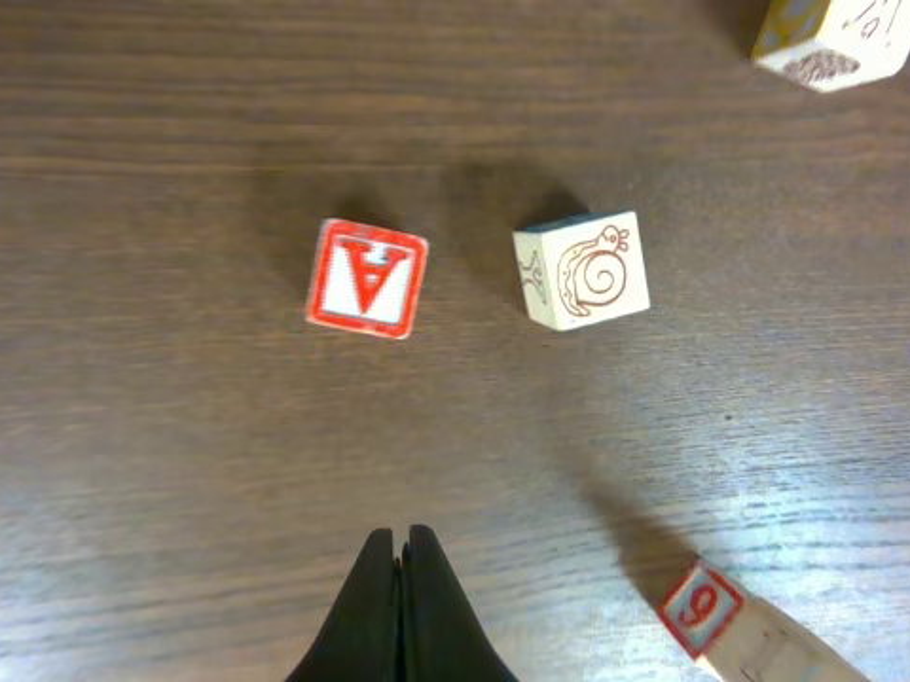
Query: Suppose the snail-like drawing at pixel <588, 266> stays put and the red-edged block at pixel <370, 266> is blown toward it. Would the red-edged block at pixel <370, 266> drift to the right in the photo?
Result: yes
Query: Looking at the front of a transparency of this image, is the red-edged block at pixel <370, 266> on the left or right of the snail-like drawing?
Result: left
